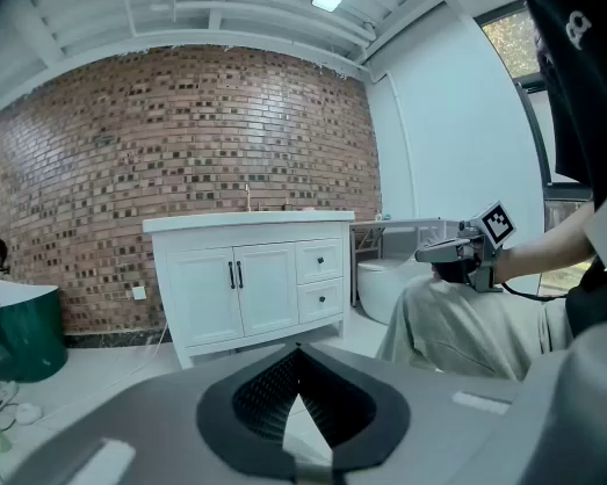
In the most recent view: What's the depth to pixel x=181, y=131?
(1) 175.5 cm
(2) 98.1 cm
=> 2
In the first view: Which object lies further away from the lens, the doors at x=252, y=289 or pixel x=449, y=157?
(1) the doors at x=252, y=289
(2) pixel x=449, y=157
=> 2
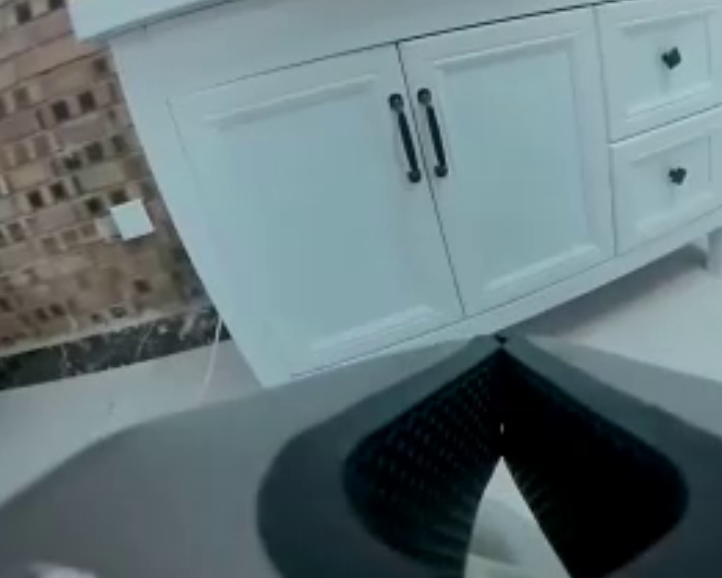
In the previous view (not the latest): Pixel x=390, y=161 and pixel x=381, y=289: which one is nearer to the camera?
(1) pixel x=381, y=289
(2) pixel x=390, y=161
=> 1
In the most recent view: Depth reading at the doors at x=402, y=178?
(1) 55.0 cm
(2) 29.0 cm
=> 1
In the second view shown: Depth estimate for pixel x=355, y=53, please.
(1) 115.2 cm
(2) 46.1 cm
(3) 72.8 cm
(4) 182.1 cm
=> 2
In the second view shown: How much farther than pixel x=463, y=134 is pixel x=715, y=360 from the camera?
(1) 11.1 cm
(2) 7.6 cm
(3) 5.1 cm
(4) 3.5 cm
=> 1
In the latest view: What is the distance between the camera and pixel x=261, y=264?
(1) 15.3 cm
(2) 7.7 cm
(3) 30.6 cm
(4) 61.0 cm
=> 4
